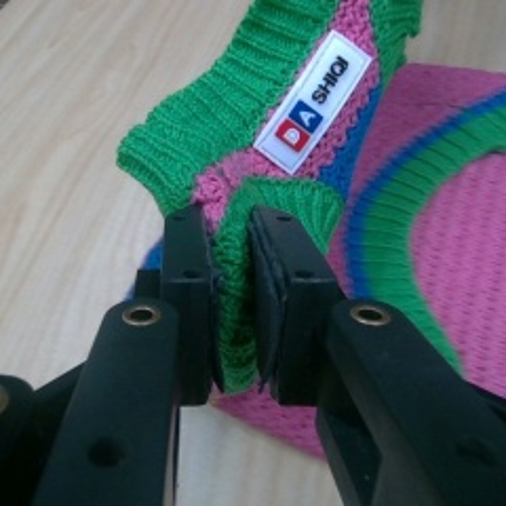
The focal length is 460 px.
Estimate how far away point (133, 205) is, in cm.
20.8
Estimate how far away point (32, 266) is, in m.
0.204
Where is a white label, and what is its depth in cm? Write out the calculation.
Position in the image: (292, 133)
Edges: (273, 162), (353, 43)
Size in pixels = √((353 − 273)² + (162 − 43)²) = 143 px
Real size ≈ 3.7 cm
Distance = focal length × real size / size in pixels = 460 × 3.7 / 143 = 11.9 cm
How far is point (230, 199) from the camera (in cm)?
10.9
